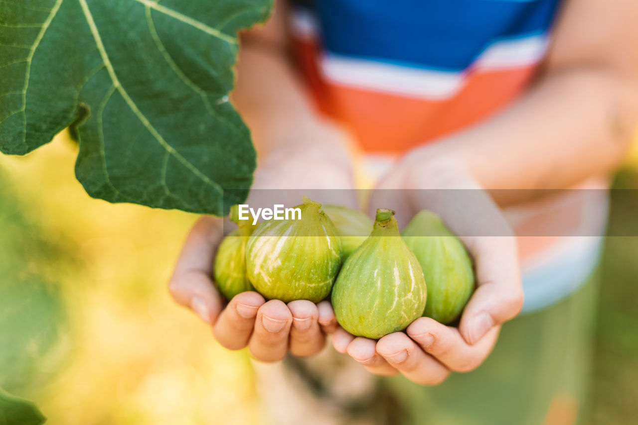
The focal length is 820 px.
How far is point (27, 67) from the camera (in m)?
0.330
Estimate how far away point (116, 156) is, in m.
0.343
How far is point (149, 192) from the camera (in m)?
0.345
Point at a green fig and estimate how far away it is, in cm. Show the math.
Location: (380, 284)
Opposite edges: (367, 336), (393, 211)
Size in the image = √((393 - 367)² + (336 - 211)²) = 128 px
Real size ≈ 5.6 cm
Distance from the camera = focal length × real size / size in the image = 820 × 5.6 / 128 = 35.9 cm
